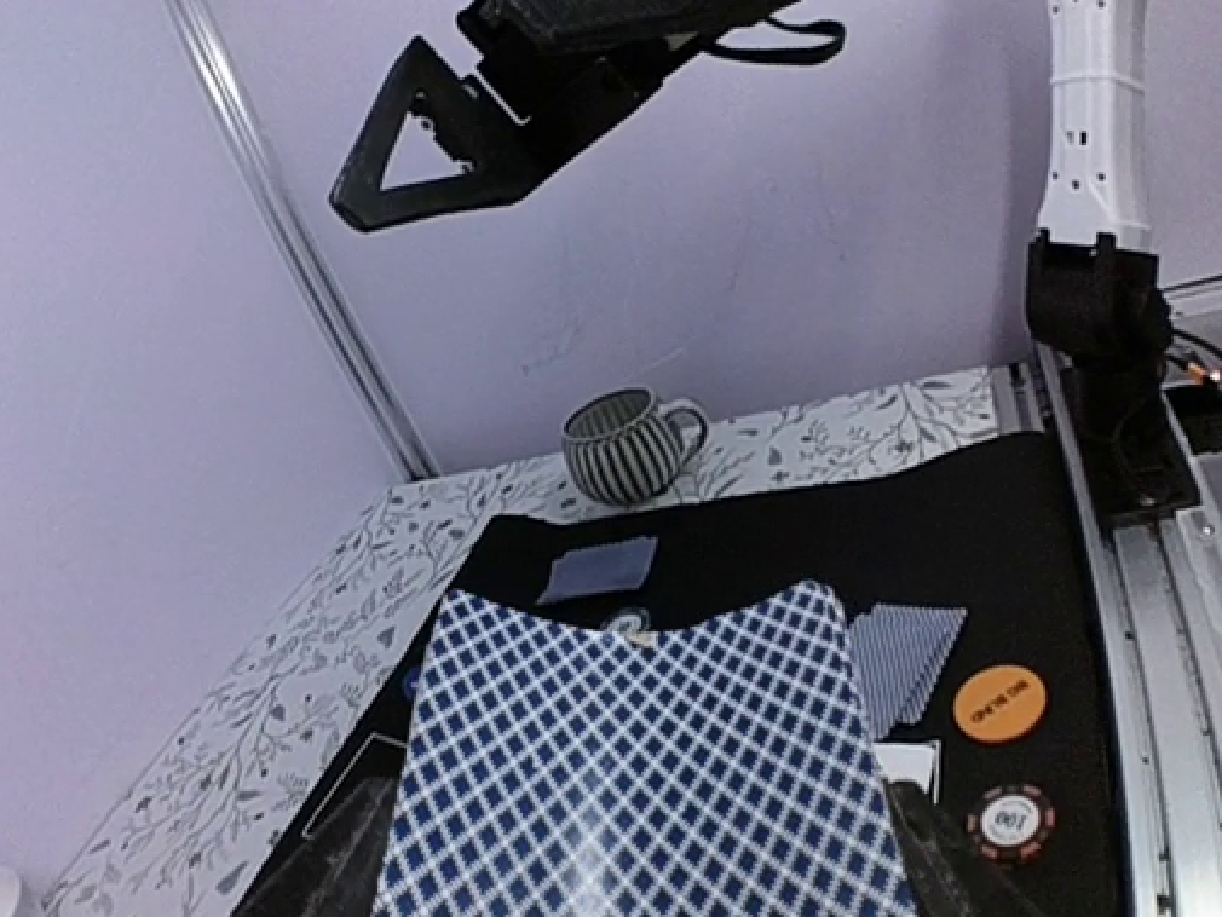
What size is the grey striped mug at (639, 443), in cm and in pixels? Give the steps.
Real size ≈ 12.8 cm
Endpoints: (566, 468), (706, 421)
Size in the image = √((706 − 566)² + (468 − 421)²) = 148 px
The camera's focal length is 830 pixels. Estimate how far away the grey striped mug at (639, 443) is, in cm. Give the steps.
Depth = focal length × real size ÷ size in the image = 830 × 12.8 ÷ 148 = 71.8 cm
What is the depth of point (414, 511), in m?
0.881
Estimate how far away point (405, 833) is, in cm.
8.2
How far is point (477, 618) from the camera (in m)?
0.120
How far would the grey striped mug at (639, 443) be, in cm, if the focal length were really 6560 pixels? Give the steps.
Depth = focal length × real size ÷ size in the image = 6560 × 12.8 ÷ 148 = 567.4 cm
